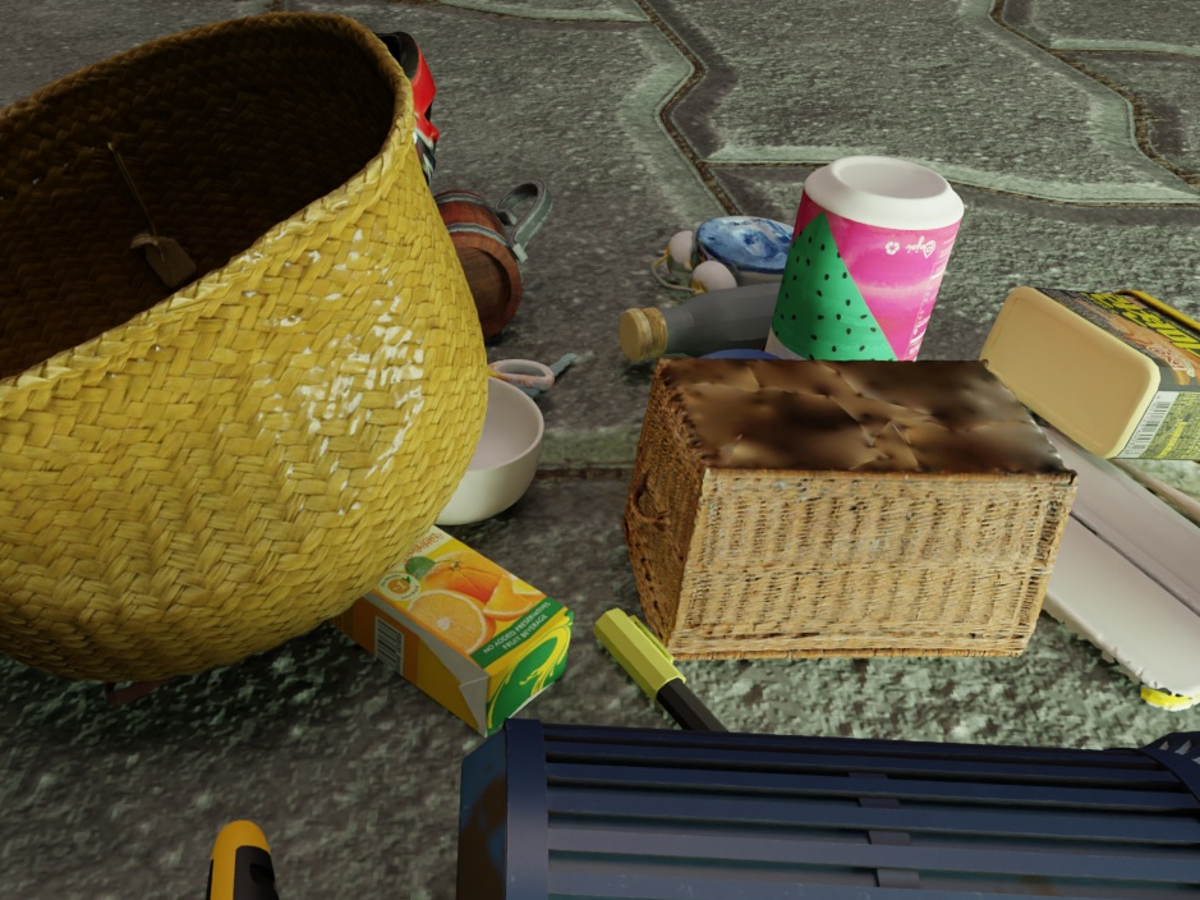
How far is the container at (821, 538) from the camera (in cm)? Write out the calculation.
Edge pixels: (626, 507), (1071, 507)
Real size ~ 22.5 cm
Size in pixels = 1071 - 626 = 445 px
Focal length ~ 1170 px
Distance = focal length * real size / size in pixels = 1170 * 22.5 / 445 = 59.2 cm
